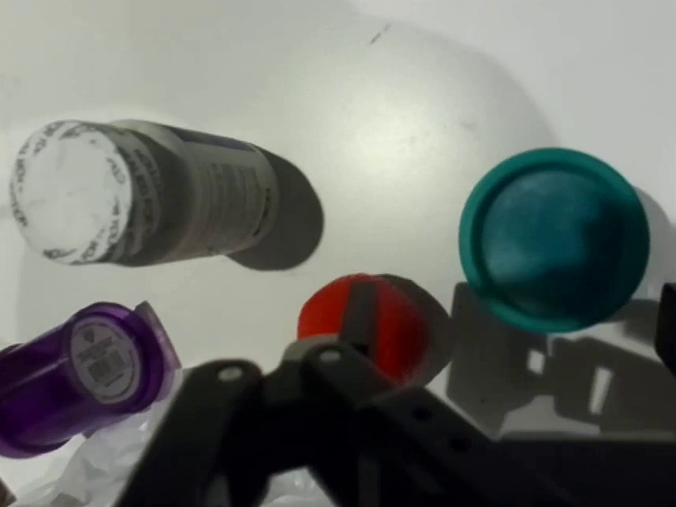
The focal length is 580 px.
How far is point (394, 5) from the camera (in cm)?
22.2
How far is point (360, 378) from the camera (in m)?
0.110
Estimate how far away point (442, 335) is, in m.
0.222
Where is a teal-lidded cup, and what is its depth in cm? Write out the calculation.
Pixel: (553, 240)
Opposite edges: (459, 240), (650, 240)
Apparent span = 650 - 459 = 191 px
Physical span ≈ 5.1 cm
Distance from the camera = focal length * physical span / apparent span = 580 * 5.1 / 191 = 15.5 cm
